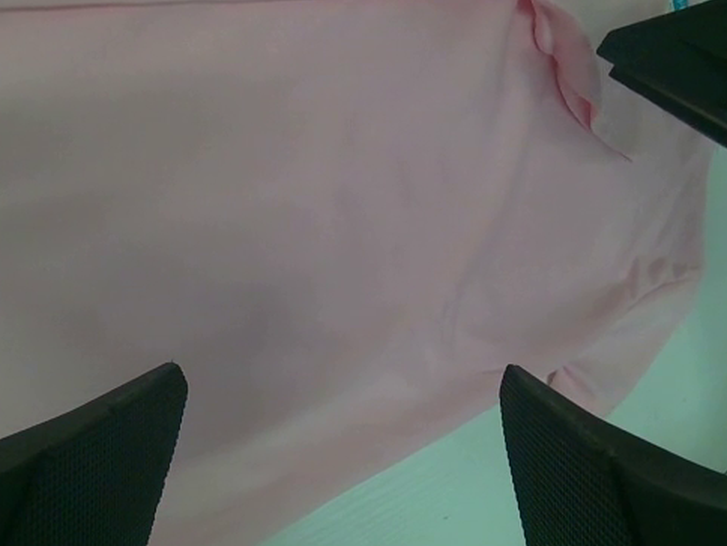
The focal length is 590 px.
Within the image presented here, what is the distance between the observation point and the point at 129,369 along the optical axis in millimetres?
235

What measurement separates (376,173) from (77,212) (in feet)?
0.462

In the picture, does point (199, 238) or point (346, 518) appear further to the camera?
point (346, 518)

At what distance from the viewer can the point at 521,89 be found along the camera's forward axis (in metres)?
0.357

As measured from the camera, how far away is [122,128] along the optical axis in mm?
228

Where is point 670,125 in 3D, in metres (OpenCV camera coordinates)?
(0.238, -0.114, 0.461)

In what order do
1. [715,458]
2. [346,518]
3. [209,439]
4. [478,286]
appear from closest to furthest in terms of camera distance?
1. [209,439]
2. [346,518]
3. [478,286]
4. [715,458]

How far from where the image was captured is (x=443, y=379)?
1.107 feet

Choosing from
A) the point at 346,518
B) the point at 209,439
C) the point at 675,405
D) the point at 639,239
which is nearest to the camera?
the point at 209,439

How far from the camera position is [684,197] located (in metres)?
0.484

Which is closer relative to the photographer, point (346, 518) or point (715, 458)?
point (346, 518)

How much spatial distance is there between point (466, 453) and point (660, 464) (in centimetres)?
28.5

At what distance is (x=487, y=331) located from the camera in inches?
14.04

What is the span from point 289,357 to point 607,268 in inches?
10.36

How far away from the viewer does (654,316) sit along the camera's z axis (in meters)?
0.460

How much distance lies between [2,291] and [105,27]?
4.06 inches

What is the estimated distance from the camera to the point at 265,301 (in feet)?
0.880

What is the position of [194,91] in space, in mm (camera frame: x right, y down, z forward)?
(-68, -73, 243)

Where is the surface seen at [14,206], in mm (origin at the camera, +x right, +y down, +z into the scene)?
(-123, -23, 208)

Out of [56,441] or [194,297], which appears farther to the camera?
[194,297]

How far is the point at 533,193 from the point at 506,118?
51 millimetres

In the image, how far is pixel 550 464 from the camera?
0.109 metres

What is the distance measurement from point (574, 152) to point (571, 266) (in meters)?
0.076
